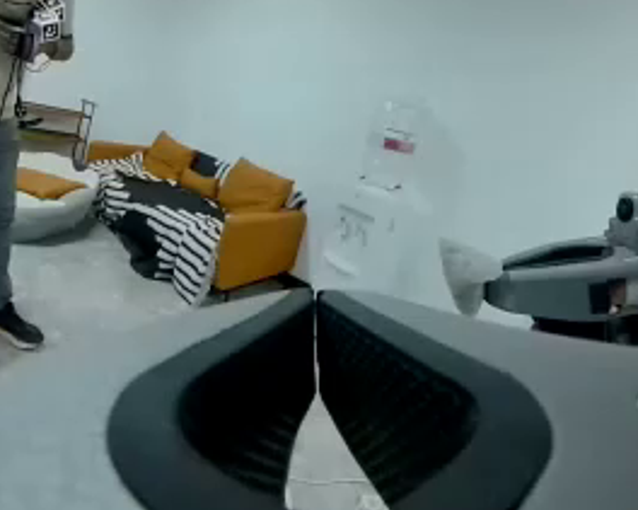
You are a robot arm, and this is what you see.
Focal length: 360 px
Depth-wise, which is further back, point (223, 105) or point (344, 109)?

point (223, 105)

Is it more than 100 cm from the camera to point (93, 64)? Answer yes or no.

Yes.

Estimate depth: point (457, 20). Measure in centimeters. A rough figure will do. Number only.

169

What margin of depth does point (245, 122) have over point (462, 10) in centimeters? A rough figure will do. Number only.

85

